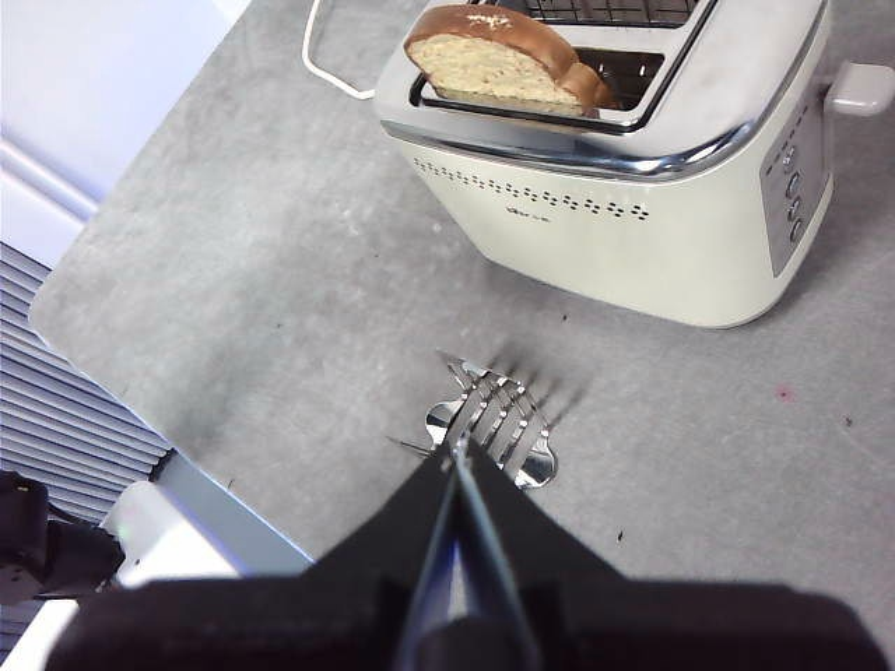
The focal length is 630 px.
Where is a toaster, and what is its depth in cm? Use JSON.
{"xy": [676, 203], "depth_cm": 30.1}
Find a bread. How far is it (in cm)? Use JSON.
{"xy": [490, 55], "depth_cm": 31.6}
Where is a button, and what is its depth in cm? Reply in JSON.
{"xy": [790, 157], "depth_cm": 31.4}
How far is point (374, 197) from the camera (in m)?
0.649
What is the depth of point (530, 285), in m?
0.510
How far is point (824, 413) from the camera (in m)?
0.373
